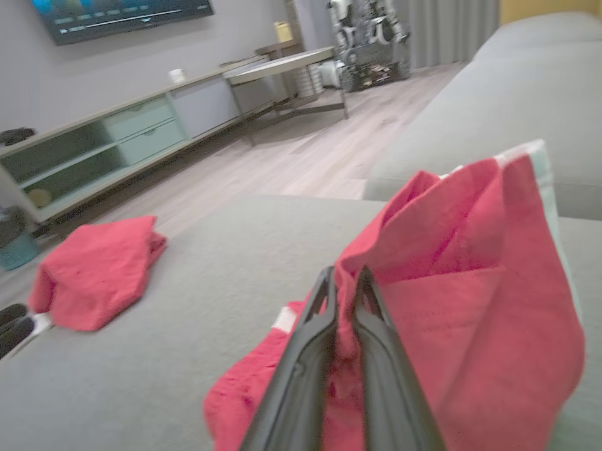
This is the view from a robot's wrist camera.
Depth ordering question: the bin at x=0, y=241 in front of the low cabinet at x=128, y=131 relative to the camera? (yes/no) Yes.
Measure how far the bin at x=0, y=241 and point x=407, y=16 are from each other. 3.77m.
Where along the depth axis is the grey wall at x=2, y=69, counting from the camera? 1.83m.
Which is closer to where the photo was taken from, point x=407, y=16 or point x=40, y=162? Point x=40, y=162.
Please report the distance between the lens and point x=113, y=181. 1.99m.
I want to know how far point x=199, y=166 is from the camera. 2.36m.
